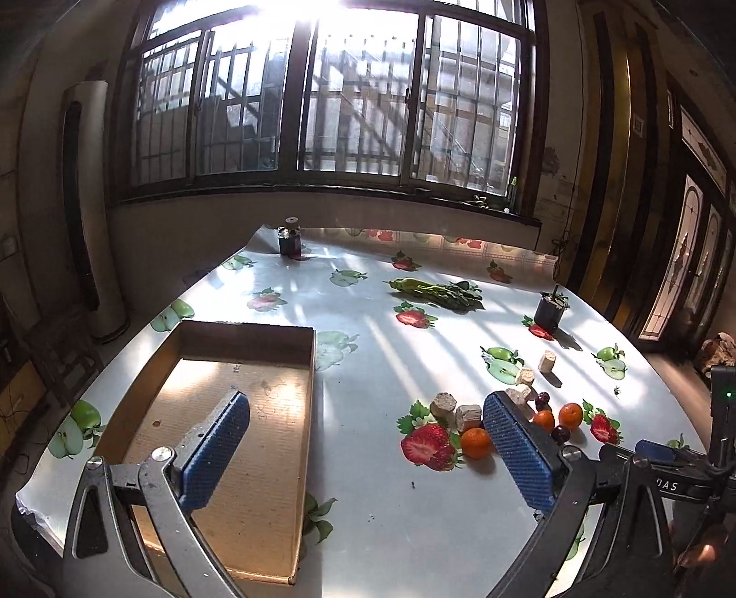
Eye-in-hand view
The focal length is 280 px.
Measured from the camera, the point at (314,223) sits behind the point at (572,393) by 99.4 cm.
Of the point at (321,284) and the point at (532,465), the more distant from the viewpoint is the point at (321,284).
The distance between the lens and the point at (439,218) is 128.9 cm.
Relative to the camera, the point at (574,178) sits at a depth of 112.2 cm.
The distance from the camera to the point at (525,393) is 30.2 cm.
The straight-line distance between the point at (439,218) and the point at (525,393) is 114.0 cm.
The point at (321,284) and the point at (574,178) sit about 151.6 cm from each other.
